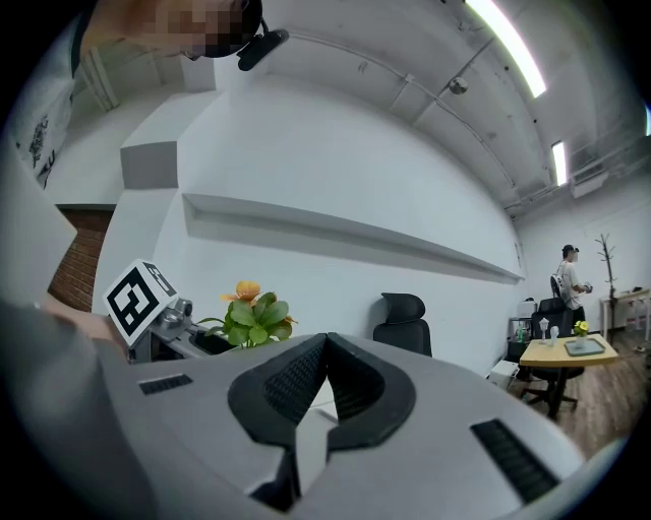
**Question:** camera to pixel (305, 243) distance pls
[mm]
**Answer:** Approx. 789mm

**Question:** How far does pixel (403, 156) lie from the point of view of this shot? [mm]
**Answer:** Approx. 1050mm

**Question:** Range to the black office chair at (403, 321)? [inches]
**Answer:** Approx. 30.1in

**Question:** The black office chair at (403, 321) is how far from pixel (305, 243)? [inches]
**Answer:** Approx. 26.9in

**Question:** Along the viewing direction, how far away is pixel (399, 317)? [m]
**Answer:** Approx. 0.740m

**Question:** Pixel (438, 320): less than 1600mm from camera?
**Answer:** Yep

